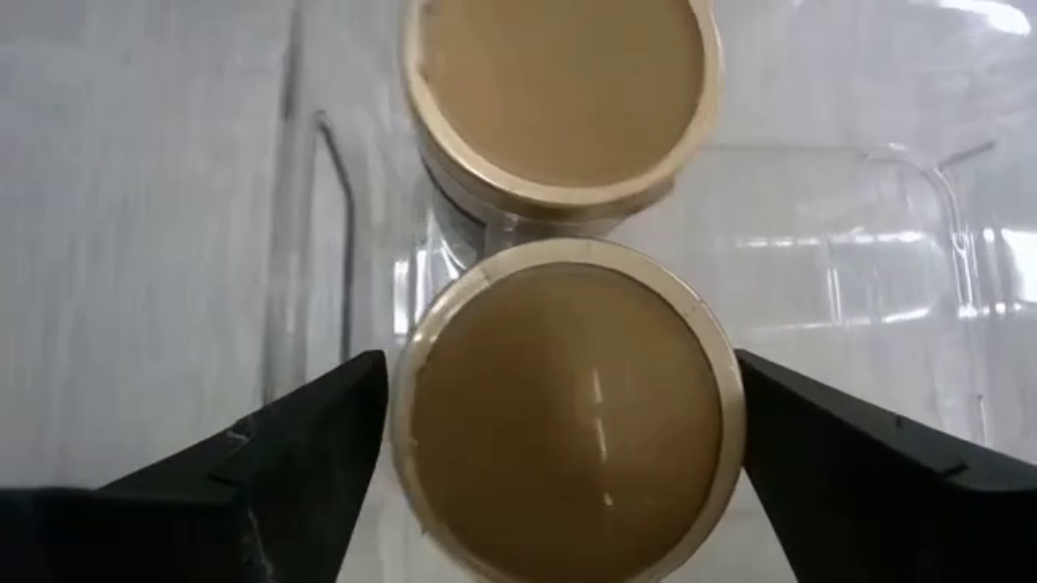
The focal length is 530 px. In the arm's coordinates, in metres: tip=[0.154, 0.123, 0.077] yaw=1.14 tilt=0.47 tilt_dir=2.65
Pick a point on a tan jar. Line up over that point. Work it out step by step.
Tan jar: at (564, 404)
Going straight down, the gripper lands at: (566, 380)
Error right in the image: about -0.003 m
Error up in the image: about -0.003 m
Image right, in the arm's axes = (cos(yaw), sin(yaw)) = (cos(1.14), sin(1.14)) = (0.418, 0.909)
Image up, in the arm's axes = (-sin(yaw), cos(yaw)) = (-0.909, 0.418)
Move = error right * image right + error up * image up = -0.003 * (0.418, 0.909) + (-0.003) * (-0.909, 0.418) = (0.001, -0.004) m
Target = tip + move = (0.154, 0.123) + (0.001, -0.004) = (0.155, 0.119) m
Length of the move = sqrt(0.001^2 + (-0.004)^2) = 0.004 m
Lined up before the move (within 0.02 m)? 0.004 < 0.02, so yes
